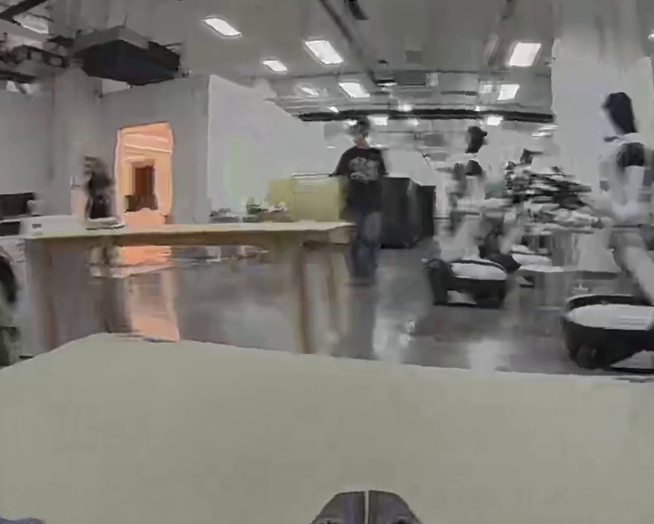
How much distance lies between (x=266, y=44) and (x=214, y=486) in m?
8.386

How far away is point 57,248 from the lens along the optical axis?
233.2cm

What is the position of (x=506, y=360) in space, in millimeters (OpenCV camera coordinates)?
(1016, 548, 2439)

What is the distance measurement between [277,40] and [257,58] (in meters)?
0.541

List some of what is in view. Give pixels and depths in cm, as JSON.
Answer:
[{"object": "green-covered table", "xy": [476, 455], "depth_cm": 63.1}]

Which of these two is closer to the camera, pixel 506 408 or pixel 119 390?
pixel 506 408

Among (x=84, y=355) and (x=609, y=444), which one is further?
(x=84, y=355)

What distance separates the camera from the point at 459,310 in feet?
12.403

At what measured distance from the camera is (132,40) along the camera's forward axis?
6031 millimetres

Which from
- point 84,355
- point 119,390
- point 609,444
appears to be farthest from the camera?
point 84,355

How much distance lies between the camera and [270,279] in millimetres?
5802

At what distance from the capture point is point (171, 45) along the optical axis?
7.441m

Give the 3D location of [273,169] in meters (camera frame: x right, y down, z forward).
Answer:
(-0.999, -1.704, 8.417)

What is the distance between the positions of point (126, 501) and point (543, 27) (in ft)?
25.259

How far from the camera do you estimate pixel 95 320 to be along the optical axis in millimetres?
2938

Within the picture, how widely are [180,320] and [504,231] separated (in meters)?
3.415

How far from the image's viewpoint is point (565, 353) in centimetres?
248.7

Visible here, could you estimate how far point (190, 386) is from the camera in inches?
37.21
